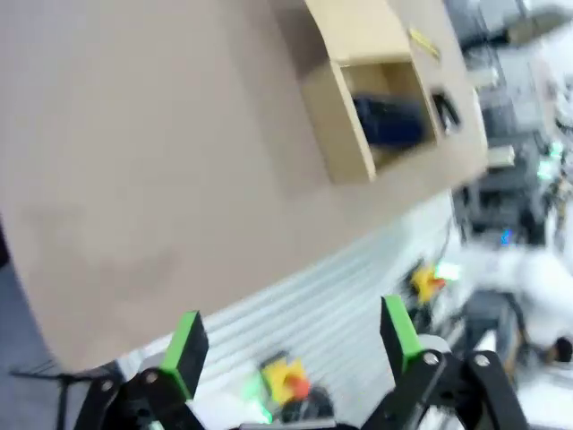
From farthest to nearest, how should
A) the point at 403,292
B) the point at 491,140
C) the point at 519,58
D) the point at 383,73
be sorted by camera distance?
the point at 519,58
the point at 491,140
the point at 403,292
the point at 383,73

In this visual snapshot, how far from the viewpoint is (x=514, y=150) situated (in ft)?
6.763

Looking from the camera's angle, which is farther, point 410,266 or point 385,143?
point 410,266

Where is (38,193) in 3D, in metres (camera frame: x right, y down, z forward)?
(-0.292, -0.030, 0.304)

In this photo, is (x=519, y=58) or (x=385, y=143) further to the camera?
(x=519, y=58)

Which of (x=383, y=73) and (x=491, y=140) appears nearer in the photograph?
(x=383, y=73)

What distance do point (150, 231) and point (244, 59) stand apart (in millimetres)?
288

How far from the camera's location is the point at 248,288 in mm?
460

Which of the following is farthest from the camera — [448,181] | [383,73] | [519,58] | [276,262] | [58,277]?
[519,58]

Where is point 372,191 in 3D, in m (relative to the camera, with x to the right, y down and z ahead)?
(0.163, -0.054, 0.601)

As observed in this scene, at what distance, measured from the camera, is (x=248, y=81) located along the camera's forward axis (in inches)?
18.02

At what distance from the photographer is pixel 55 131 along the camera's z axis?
0.313m

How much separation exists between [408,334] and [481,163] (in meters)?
1.012

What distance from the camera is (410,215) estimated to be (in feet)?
2.899

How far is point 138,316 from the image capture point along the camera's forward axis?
14.61 inches

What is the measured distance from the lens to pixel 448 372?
8.8cm

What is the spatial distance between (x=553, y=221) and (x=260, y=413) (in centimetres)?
274.1

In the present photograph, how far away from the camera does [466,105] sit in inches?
33.78

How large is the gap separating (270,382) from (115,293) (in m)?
0.363

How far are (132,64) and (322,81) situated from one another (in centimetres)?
27.9

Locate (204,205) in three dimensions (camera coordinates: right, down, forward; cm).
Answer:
(-10.8, -1.9, 42.4)

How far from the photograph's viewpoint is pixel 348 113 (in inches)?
17.99

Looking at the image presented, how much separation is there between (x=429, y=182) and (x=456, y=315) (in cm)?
59.0
